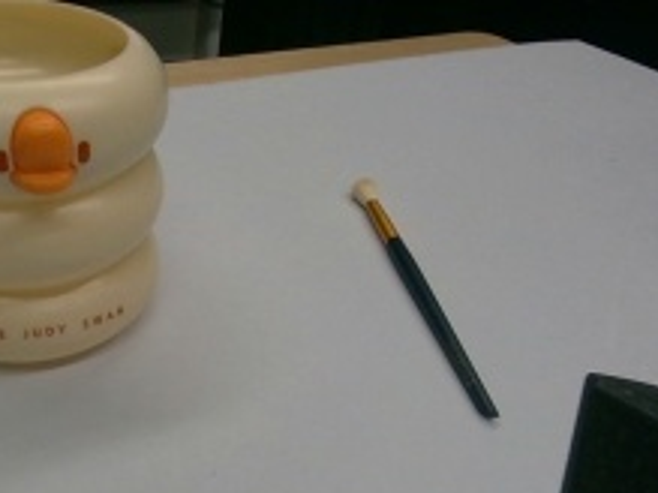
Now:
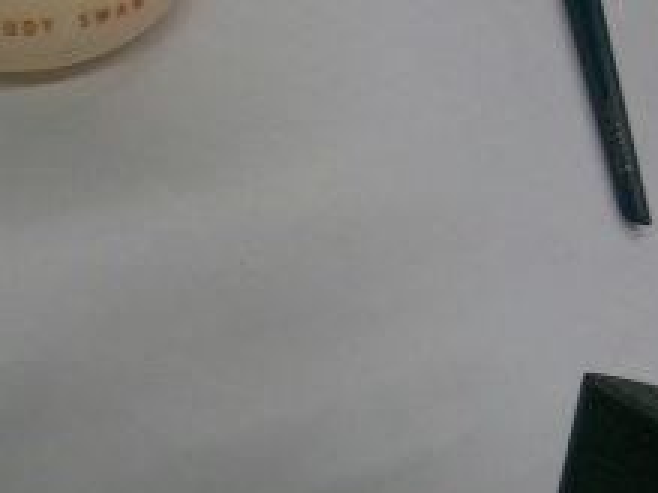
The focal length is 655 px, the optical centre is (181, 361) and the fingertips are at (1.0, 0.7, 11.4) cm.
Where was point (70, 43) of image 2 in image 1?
[76, 339]
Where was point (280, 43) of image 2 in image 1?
[219, 328]
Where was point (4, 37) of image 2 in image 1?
[32, 339]
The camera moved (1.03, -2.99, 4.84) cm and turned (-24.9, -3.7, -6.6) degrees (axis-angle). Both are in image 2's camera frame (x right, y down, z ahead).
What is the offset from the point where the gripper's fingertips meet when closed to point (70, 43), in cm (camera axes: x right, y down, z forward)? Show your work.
Same point in image 1: (76, 339)
Lens distortion: small
With the camera's turn undone = (76, 339) rotated by (24.9, 3.7, 6.6) degrees = (131, 20)
Shift in x = 131 − 70 = 61 px
Pixels from centre = 131 − 181 = -50 px
Depth = (focal length × move right − pixels from centre × move ahead) / shift = (655 × 1.03 − (-50) × 4.84) / 61 = (674.65 − (-242)) / 61 = 916.65 / 61 = 15.0 cm
Right of the camera = (x − centre x) × depth / focal length = (70 − 181) × 15.0 / 655 = -2.5 cm
Down from the camera = (y − centre y) × depth / focal length = (43 − 361) × 15.0 / 655 = -7.3 cm
Offset = (right, down, depth) − fingertips = (-2.5, -7.3, 15.0) − (1.0, 0.7, 11.4) = (-3.5, -8.0, 3.6) cm
Would closing now pinch that exact spot? no
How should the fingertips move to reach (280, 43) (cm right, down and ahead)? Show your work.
Same point in image 1: (219, 328)
Lens distortion: small, but the parallax is too slight for a reliable depth
Estimated depth ≈ 18.0 cm
Right of the camera = (x − centre x) × depth / focal length = (280 − 181) × 18.0 / 655 = 2.7 cm
Down from the camera = (y − centre y) × depth / focal length = (43 − 361) × 18.0 / 655 = -8.7 cm
Offset = (right, down, depth) − fingertips = (2.7, -8.7, 18.0) − (1.0, 0.7, 11.4) = (1.7, -9.4, 6.6) cm
Would closing now pinch that exact spot? no
